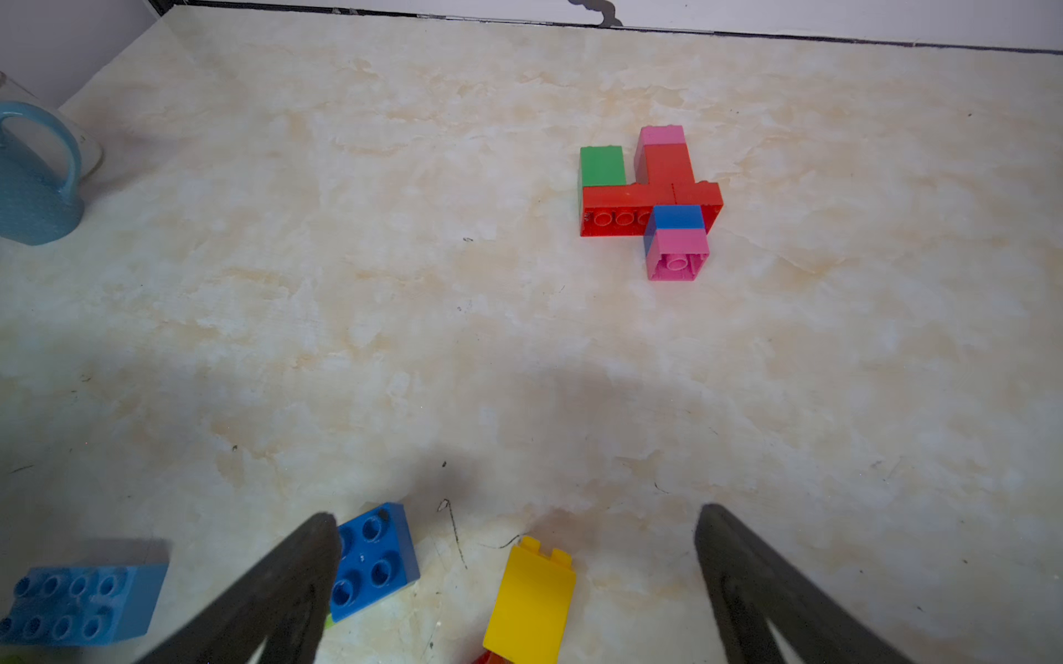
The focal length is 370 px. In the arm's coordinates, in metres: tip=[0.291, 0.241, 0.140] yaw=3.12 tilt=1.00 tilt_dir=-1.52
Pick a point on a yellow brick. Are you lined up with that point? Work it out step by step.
Yellow brick: at (526, 628)
Going straight down, the gripper lands at: (544, 543)
Error right in the picture ≈ -0.006 m
Error up in the picture ≈ -0.031 m
Picture right, in the arm's axes = (cos(yaw), sin(yaw)) = (cos(3.12), sin(3.12)) = (-1.000, 0.022)
Picture up, in the arm's axes = (-sin(yaw), cos(yaw)) = (-0.022, -1.000)
Move = error right * picture right + error up * picture up = -0.006 * (-1.000, 0.022) + (-0.031) * (-0.022, -1.000) = (0.007, 0.031) m
Goal = tip + move = (0.291, 0.241) + (0.007, 0.031) = (0.298, 0.272) m
Distance to move = sqrt(0.007^2 + 0.031^2) = 0.032 m
Lined up (within 0.02 m)? 0.032 >= 0.02, so no
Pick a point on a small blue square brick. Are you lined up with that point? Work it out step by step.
Small blue square brick: at (378, 561)
Going straight down, the gripper lands at: (544, 543)
Error right in the picture ≈ -0.065 m
Error up in the picture ≈ -0.008 m
Picture right, in the arm's axes = (cos(yaw), sin(yaw)) = (cos(3.12), sin(3.12)) = (-1.000, 0.022)
Picture up, in the arm's axes = (-sin(yaw), cos(yaw)) = (-0.022, -1.000)
Move = error right * picture right + error up * picture up = -0.065 * (-1.000, 0.022) + (-0.008) * (-0.022, -1.000) = (0.065, 0.007) m
Goal = tip + move = (0.291, 0.241) + (0.065, 0.007) = (0.356, 0.248) m
Distance to move = sqrt(0.065^2 + 0.007^2) = 0.065 m
Lined up (within 0.02 m)? 0.065 >= 0.02, so no
